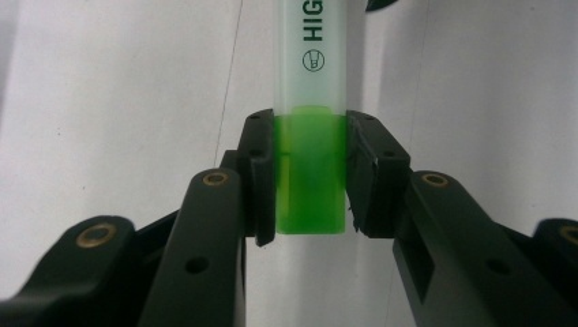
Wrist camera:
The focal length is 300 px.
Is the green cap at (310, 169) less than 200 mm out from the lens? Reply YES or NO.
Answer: YES
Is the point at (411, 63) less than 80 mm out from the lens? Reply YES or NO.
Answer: NO
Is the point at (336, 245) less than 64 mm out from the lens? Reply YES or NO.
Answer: NO
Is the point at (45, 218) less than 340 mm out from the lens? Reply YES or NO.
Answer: YES
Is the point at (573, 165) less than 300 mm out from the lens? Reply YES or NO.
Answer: YES
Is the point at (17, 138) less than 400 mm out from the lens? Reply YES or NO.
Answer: YES
